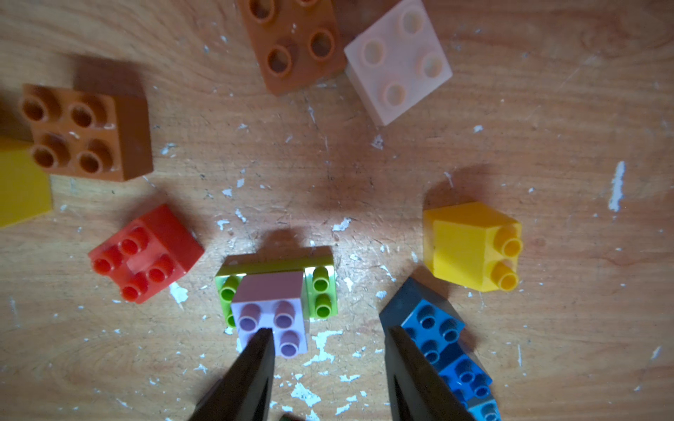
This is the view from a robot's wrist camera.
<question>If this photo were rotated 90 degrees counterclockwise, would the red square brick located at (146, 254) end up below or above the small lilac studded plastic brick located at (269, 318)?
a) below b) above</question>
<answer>a</answer>
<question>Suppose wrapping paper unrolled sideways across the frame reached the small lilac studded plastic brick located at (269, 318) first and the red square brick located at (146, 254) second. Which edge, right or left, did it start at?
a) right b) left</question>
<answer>a</answer>
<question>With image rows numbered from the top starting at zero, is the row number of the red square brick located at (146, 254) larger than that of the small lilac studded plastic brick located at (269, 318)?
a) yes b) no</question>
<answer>b</answer>
